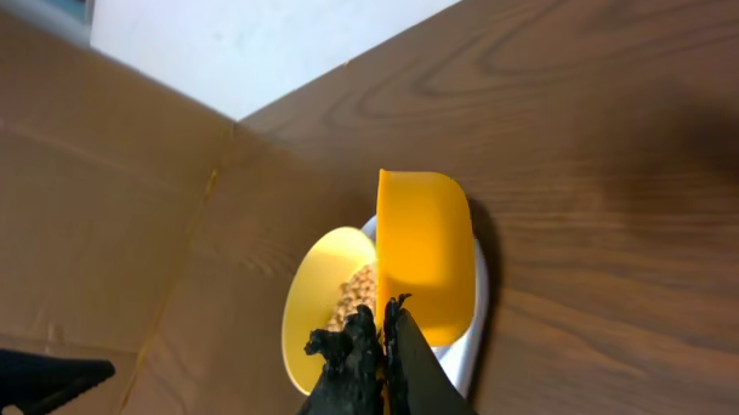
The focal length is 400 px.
Along the camera's viewing axis, pixel <248, 16> is 23.2 inches out.
Along the camera's viewing axis, pixel <505, 356> is 10.2 inches out.
Along the camera's viewing axis, pixel <534, 322> is 10.0 inches out.
Along the camera's viewing axis, pixel <87, 271> is 33.3 inches out.
Along the camera's viewing axis, pixel <733, 251> is 7.6 inches out.
Along the camera's viewing axis, pixel <601, 341> is 8.7 inches out.
The actual distance between pixel <534, 322> and pixel <733, 251> is close to 4.3 inches.
